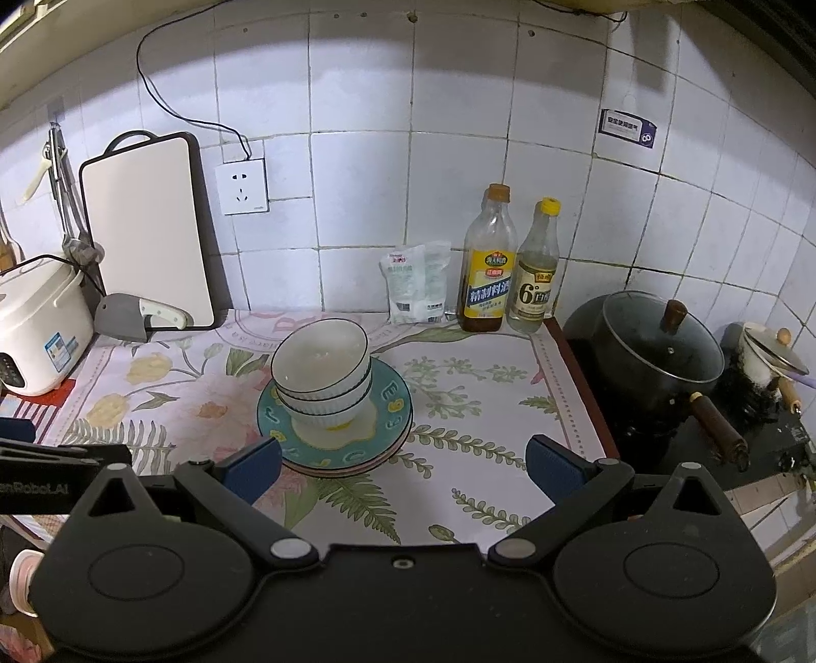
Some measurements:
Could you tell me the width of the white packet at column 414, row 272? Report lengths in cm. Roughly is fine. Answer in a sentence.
Width-wise, the white packet at column 414, row 272 comes in at 10 centimeters.
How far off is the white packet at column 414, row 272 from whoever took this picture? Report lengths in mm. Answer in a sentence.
From where the picture was taken, the white packet at column 414, row 272 is about 639 millimeters away.
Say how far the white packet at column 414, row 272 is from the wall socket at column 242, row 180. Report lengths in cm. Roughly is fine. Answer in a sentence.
The Euclidean distance from the white packet at column 414, row 272 to the wall socket at column 242, row 180 measures 34 centimeters.
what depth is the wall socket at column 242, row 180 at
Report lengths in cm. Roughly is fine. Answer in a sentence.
In camera coordinates, the wall socket at column 242, row 180 has a depth of 54 centimeters.
